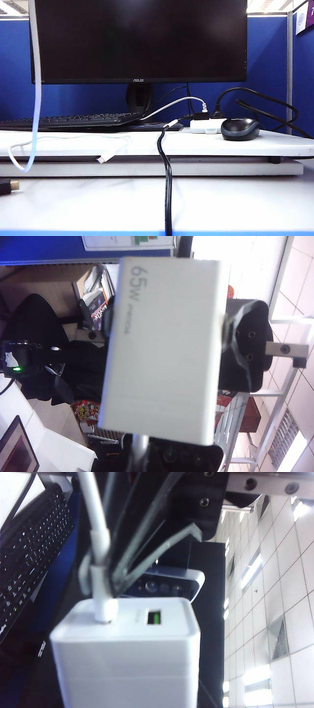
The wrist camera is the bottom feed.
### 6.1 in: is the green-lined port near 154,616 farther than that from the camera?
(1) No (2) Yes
1

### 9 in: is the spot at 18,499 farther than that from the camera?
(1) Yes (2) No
1

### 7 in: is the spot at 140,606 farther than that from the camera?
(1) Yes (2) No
2

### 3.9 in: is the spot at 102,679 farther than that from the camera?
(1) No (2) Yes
1

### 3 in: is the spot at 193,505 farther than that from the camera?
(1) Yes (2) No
1

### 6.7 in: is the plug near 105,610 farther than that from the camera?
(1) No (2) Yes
1

